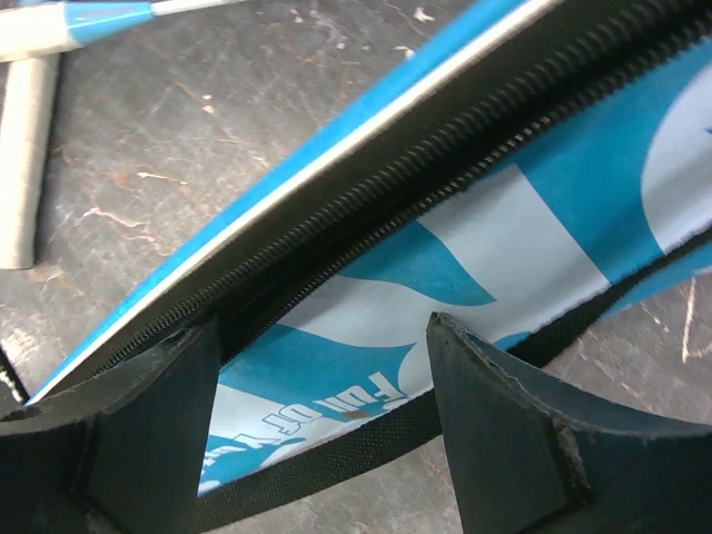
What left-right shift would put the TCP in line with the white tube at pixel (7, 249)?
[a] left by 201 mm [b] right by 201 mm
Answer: [a]
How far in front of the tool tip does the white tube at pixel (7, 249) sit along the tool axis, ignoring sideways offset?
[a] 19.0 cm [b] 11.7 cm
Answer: [b]
